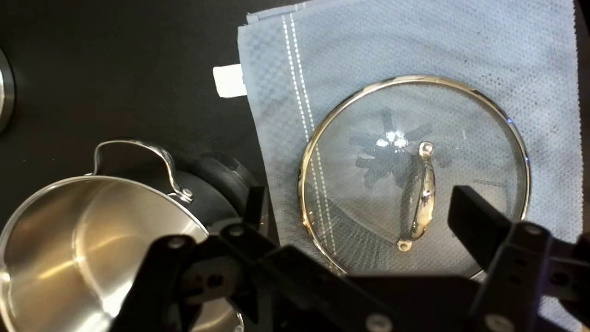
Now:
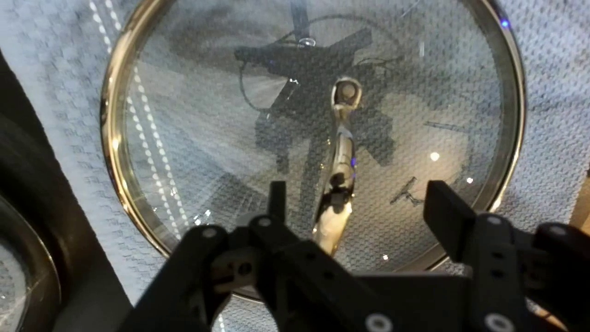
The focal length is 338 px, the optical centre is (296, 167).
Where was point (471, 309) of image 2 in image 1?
on the gripper
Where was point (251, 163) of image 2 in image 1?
[372, 196]
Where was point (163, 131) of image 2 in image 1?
[326, 179]
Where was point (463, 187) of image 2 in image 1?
[502, 208]
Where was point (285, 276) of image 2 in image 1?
on the gripper
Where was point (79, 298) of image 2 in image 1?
hidden
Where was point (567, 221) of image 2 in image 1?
[581, 231]
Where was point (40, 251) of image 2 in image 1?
hidden
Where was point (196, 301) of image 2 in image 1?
on the gripper
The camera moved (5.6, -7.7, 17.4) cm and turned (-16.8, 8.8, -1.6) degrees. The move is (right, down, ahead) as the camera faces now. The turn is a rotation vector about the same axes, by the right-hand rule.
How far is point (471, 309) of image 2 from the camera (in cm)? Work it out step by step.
In image 1: it moves with the camera, so can't triangulate
Depth ≈ 7.3 cm
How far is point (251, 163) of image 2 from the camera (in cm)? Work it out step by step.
In image 1: (372, 196)
Lens distortion: small
Corrected for the turn = (372, 196) rotated by (16.8, -8.8, 1.6) degrees = (320, 97)
Disparity in x = 320 − 251 = 69 px
Pixels from centre = 320 − 296 = 24 px
Depth = (focal length × move right − pixels from centre × move ahead) / disparity = (338 × 5.6 − 24 × 17.4) / 69 = (1892.8 − 417.6) / 69 = 1475.2 / 69 = 21.4 cm
